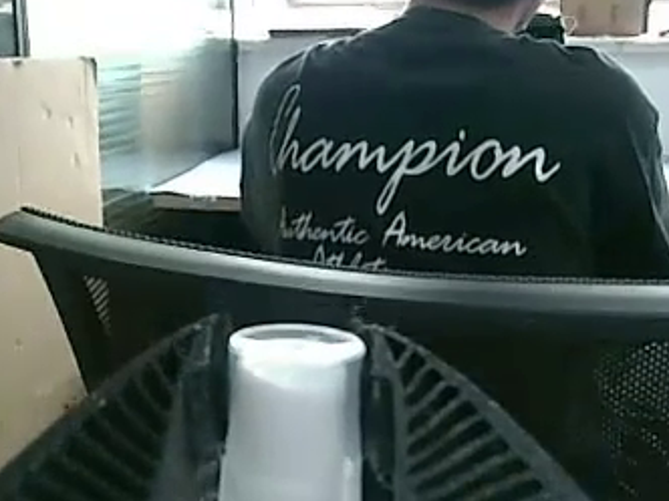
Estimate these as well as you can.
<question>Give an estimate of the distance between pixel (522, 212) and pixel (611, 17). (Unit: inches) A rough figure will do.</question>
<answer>62 in</answer>
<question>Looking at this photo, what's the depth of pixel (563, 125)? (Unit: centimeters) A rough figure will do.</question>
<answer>82 cm</answer>
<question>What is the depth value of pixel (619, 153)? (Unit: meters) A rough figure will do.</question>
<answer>0.82 m</answer>
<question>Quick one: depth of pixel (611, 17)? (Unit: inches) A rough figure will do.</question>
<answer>87 in</answer>
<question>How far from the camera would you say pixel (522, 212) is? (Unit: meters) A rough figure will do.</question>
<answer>0.81 m</answer>
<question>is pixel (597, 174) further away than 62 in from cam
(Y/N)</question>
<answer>N</answer>
